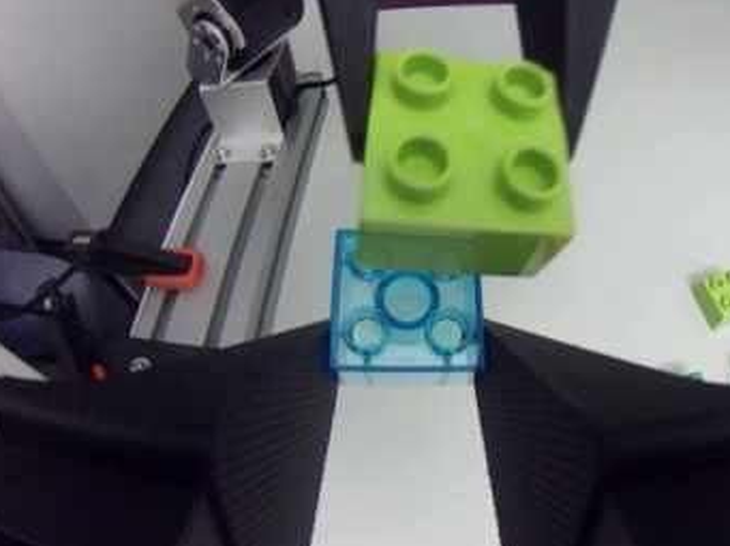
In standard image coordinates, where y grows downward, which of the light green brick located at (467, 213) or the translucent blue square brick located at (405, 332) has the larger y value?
the translucent blue square brick
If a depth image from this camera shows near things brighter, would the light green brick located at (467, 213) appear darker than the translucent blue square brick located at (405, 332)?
no
